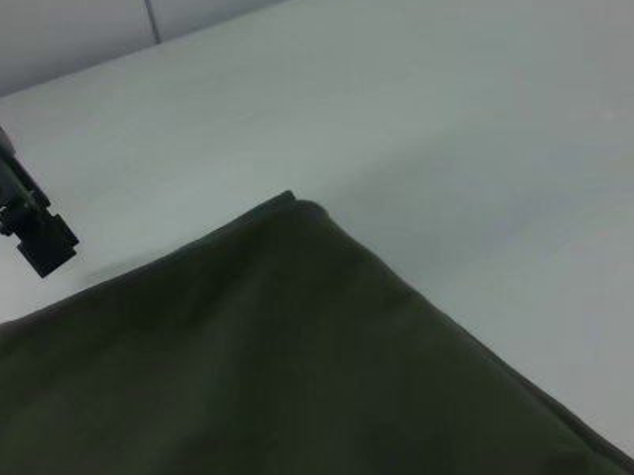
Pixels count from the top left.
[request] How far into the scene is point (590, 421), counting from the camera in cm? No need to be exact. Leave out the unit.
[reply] 35
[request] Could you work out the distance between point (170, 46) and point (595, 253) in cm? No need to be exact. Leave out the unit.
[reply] 44
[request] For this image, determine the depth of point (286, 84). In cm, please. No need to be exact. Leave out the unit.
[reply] 66
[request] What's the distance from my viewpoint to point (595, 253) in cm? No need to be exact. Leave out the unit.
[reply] 43
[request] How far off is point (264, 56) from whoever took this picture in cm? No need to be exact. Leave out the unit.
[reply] 72
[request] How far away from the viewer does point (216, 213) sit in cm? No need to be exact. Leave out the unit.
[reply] 53
